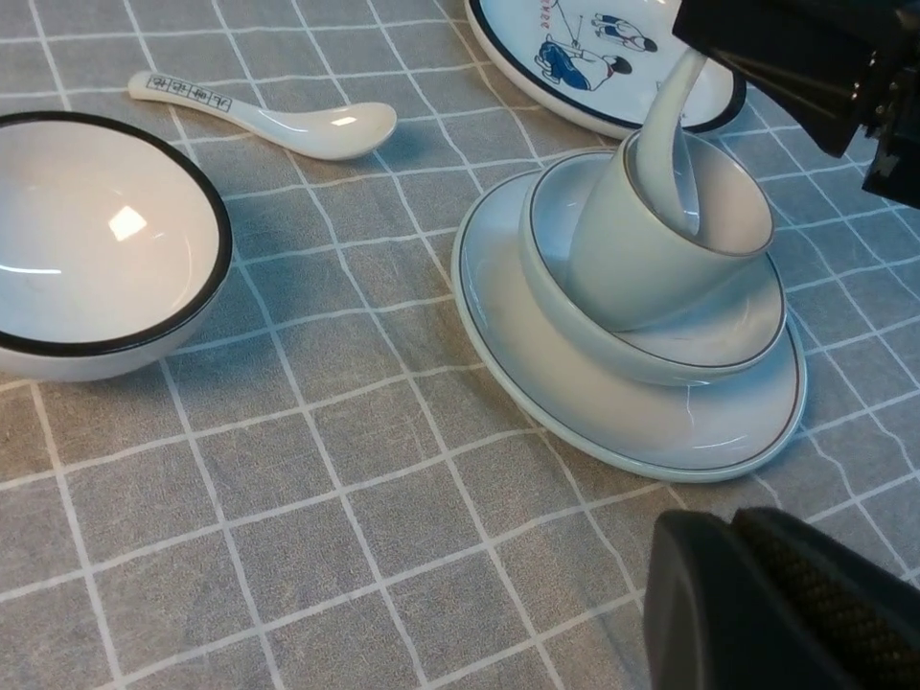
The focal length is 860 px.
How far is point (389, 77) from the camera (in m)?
0.49
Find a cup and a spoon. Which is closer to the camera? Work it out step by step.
Cup: at (645, 269), depth ≈ 35.7 cm
Spoon: at (342, 132), depth ≈ 42.6 cm
Compare the depths: 35.7 < 42.6
Closer: cup
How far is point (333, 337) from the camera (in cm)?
37.4
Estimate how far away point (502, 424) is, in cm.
37.3
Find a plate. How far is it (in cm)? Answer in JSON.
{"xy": [586, 54], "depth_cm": 55.5}
